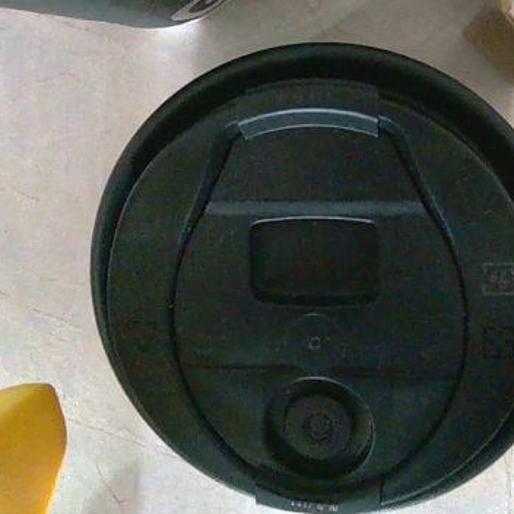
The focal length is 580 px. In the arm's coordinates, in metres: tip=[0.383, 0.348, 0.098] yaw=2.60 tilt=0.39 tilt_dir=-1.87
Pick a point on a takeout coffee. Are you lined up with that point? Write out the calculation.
Takeout coffee: at (333, 284)
Spot straight below the gripper: (322, 407)
Error right in the picture ~ 0.002 m
Error up in the picture ~ 0.020 m
Picture right, in the arm's axes = (cos(yaw), sin(yaw)) = (cos(2.60), sin(2.60)) = (-0.857, 0.516)
Picture up, in the arm's axes = (-sin(yaw), cos(yaw)) = (-0.516, -0.857)
Move = error right * picture right + error up * picture up = 0.002 * (-0.857, 0.516) + 0.020 * (-0.516, -0.857) = (-0.012, -0.016) m
New position = tip + move = (0.383, 0.348) + (-0.012, -0.016) = (0.371, 0.332) m
Distance to move = sqrt((-0.012)**2 + (-0.016)**2) = 0.02000 m
Lined up (within 0.02 m)? 0.02000 >= 0.02, so no
